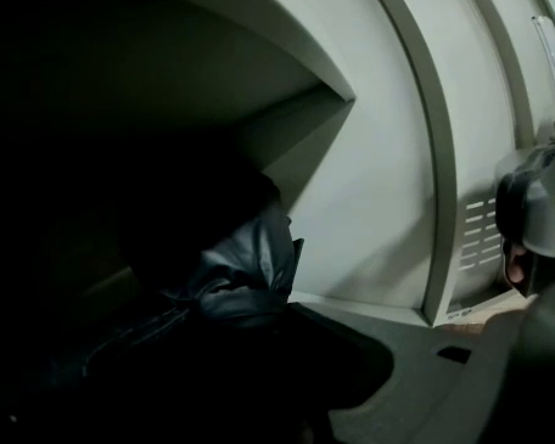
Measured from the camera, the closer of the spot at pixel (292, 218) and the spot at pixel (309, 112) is the spot at pixel (309, 112).
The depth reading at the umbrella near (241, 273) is 0.098 metres.
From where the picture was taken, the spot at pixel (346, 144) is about 0.137 metres away.
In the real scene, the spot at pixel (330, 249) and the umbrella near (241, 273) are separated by 0.115 metres, point to point.
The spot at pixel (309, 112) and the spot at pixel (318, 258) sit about 0.142 metres from each other.
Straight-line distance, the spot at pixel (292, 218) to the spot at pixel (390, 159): 0.103 metres.
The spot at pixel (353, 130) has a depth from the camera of 0.130 metres.
